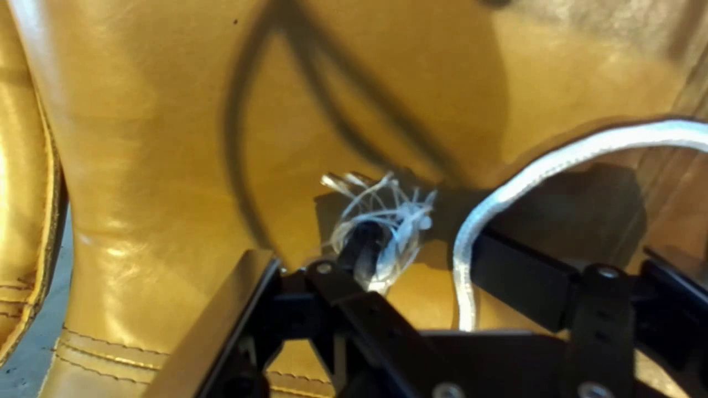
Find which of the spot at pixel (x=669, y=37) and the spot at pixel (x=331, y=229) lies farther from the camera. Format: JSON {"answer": "spot at pixel (x=331, y=229)"}
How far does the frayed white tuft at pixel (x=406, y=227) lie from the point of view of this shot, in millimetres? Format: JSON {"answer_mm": 144}
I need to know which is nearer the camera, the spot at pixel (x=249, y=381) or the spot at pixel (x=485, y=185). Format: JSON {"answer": "spot at pixel (x=249, y=381)"}
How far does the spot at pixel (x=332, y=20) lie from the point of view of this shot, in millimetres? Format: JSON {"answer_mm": 119}
